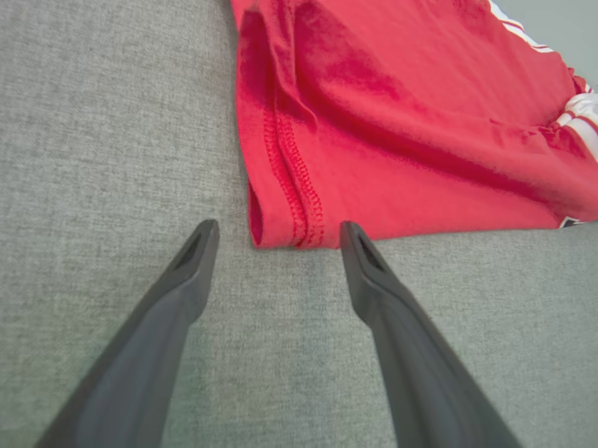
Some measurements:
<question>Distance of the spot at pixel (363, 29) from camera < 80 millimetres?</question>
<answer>no</answer>
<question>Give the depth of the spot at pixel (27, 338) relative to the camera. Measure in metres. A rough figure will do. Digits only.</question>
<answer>0.08</answer>
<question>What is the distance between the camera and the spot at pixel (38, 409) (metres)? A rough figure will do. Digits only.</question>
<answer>0.08</answer>
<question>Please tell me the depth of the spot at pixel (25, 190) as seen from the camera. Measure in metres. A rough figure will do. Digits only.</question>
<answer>0.08</answer>
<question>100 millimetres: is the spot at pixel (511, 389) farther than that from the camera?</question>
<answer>yes</answer>
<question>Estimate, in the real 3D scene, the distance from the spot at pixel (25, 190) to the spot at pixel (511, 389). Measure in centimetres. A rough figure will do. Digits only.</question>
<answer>23</answer>
